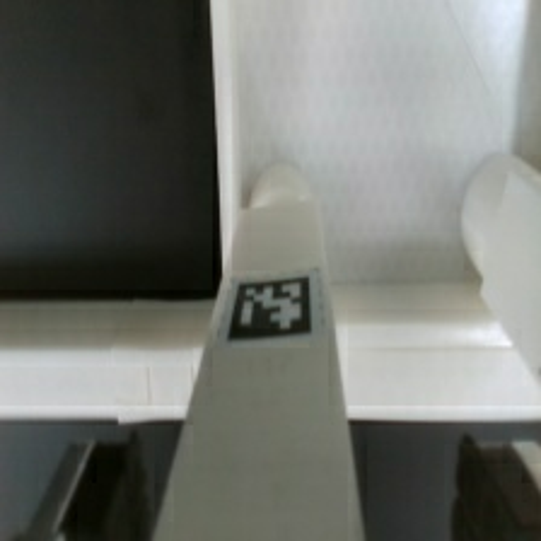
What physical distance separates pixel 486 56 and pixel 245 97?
0.106 m

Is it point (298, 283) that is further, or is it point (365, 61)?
point (365, 61)

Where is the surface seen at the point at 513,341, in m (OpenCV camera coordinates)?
(0.089, 0.016, 0.142)

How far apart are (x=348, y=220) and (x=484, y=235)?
5.8cm

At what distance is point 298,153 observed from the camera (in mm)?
178

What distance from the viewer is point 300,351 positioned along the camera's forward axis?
0.285 feet

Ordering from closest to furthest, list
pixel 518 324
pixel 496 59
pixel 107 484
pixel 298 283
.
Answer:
pixel 107 484, pixel 298 283, pixel 518 324, pixel 496 59

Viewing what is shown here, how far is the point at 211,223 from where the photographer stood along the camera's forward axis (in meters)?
0.186

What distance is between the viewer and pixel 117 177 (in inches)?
7.18

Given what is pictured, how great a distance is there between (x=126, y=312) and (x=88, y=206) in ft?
0.112

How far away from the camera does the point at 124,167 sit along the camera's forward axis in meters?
0.181

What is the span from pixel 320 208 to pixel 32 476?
185 mm

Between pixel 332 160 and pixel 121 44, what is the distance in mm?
99

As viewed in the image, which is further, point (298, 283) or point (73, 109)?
point (73, 109)

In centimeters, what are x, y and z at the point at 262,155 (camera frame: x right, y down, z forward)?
(-0.6, -2.9, 17.8)

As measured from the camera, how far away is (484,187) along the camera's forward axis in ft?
0.558

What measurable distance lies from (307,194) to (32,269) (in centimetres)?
14.0

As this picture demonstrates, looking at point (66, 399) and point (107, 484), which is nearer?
point (107, 484)

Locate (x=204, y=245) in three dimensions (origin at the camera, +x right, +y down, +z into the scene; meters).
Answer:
(-0.035, -0.006, 0.189)

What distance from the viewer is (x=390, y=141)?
0.176 meters

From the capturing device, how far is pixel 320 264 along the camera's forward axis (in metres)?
0.115

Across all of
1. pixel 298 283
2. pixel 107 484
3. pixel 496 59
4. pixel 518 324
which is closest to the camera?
pixel 107 484

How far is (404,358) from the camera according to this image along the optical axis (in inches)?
6.67
